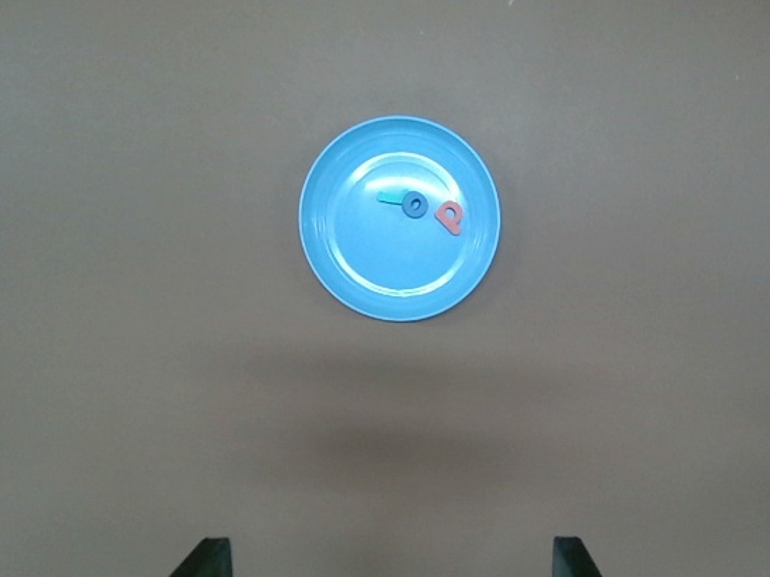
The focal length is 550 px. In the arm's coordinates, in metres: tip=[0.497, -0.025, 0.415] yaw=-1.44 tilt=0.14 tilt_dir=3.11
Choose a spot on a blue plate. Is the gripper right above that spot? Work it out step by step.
Blue plate: pixel (394, 266)
Going straight down, the gripper lands at: (427, 313)
Error right in the image ≈ -0.034 m
Error up in the image ≈ 0.049 m
Image right, in the arm's axes = (cos(yaw), sin(yaw)) = (cos(-1.44), sin(-1.44)) = (0.130, -0.991)
Image up, in the arm's axes = (-sin(yaw), cos(yaw)) = (0.991, 0.130)
Move = error right × image right + error up × image up = -0.034 × (0.130, -0.991) + 0.049 × (0.991, 0.130) = (0.044, 0.040) m
Target = tip + move = (0.497, -0.025) + (0.044, 0.040) = (0.541, 0.015) m
Length of the move = √(0.044² + 0.040²) = 0.059 m
Lined up (within 0.02 m)? 0.059 ≥ 0.02, so no
